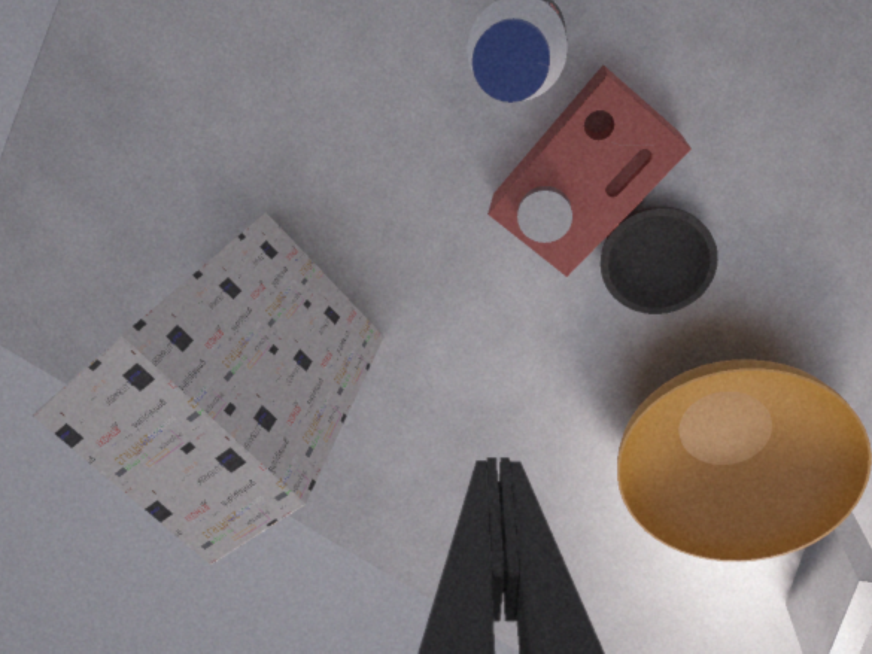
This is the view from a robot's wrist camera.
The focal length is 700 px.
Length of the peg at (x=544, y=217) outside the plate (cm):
1 centimetre
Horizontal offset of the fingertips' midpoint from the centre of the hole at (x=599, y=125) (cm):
4 centimetres
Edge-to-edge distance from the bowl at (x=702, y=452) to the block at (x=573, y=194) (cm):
10 centimetres
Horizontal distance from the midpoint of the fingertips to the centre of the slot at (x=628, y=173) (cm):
5 centimetres
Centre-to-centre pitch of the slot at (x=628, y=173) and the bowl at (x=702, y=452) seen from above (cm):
21 centimetres
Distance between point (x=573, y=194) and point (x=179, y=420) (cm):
23 centimetres
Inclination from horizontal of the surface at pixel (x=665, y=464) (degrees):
29°
